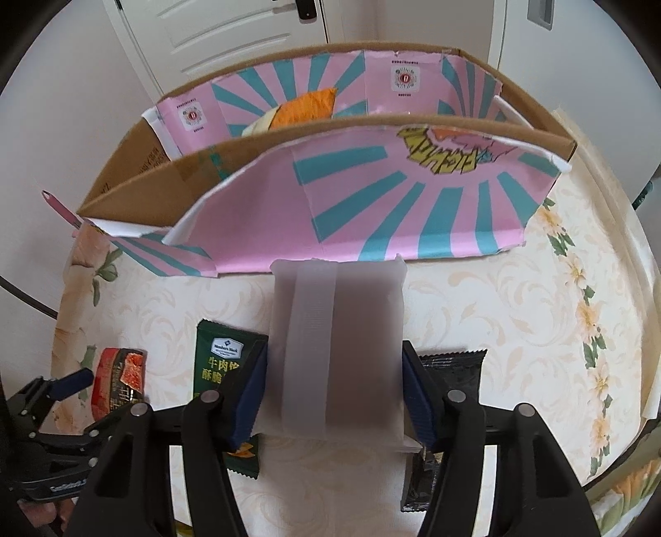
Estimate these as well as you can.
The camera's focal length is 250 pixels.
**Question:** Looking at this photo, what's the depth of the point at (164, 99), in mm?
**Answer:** I'd say 171 mm.

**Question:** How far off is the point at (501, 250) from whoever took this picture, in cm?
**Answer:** It's 15.3 cm away.

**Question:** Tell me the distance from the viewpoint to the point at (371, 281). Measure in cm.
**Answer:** Roughly 12.2 cm from the viewpoint.

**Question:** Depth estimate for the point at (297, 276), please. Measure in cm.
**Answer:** 12.9 cm from the camera.

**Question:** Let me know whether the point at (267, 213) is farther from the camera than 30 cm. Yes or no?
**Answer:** no

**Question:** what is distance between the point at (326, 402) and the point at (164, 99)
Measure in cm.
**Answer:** About 30.8 cm, straight-line.

